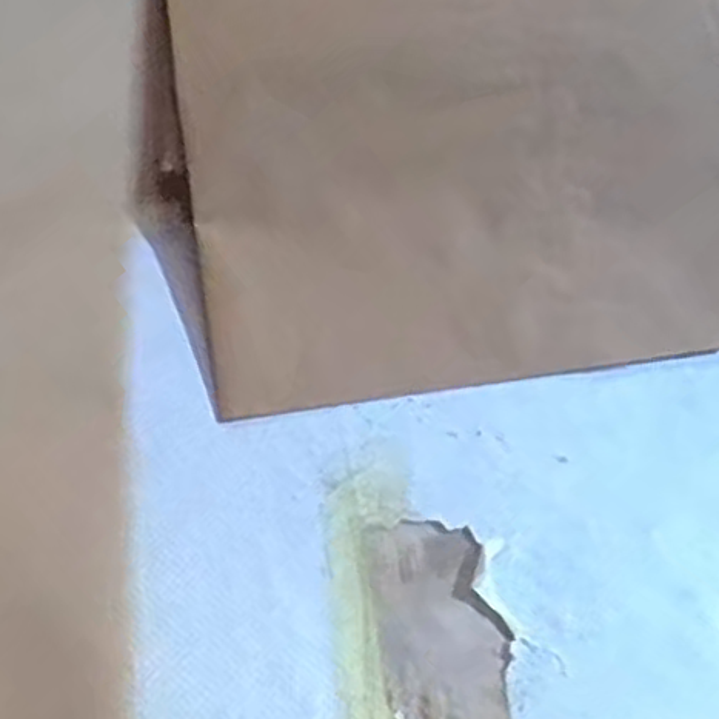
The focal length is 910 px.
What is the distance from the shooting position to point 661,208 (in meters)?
0.620

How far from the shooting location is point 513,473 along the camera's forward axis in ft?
1.804

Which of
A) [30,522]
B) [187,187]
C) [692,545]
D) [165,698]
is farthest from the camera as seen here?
[187,187]

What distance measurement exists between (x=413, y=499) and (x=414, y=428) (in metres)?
0.043

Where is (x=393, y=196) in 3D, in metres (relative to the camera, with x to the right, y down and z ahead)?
(0.023, -0.109, 0.606)

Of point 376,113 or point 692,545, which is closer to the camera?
point 692,545

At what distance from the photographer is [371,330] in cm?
57.6

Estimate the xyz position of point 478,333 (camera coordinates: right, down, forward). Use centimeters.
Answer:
(7.3, -1.8, 58.2)

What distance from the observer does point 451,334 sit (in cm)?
57.8

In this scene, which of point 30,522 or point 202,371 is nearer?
point 30,522

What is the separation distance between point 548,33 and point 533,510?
318 millimetres

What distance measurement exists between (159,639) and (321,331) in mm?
201

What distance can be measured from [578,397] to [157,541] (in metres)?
0.262

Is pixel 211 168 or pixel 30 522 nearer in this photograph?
pixel 30 522

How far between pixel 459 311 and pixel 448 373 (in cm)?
4.0

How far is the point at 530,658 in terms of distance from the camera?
19.85 inches

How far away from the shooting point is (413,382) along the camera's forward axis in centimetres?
57.5

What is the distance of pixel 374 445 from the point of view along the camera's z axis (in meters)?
0.549

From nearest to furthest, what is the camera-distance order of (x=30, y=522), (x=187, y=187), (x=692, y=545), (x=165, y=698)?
(x=30, y=522) → (x=165, y=698) → (x=692, y=545) → (x=187, y=187)

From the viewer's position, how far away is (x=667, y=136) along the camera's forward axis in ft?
2.048

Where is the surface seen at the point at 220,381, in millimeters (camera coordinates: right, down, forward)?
(-86, 13, 564)

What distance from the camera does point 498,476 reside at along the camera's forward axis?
1.799ft

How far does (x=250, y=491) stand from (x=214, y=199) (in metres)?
0.196
